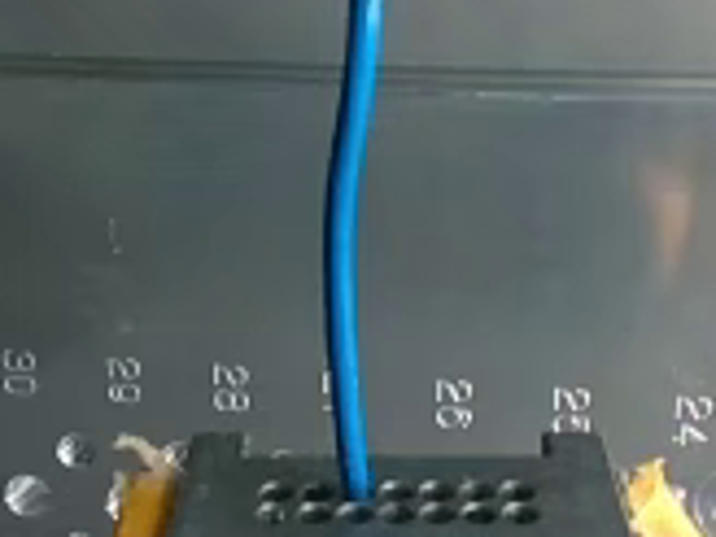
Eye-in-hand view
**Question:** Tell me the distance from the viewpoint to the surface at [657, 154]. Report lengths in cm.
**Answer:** 20.7 cm from the camera.

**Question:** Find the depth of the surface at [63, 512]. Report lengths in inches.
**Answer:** It's about 9.7 in away.

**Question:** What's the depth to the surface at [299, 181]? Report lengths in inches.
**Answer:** About 8.6 in.

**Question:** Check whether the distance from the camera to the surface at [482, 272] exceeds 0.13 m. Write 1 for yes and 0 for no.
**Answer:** 1

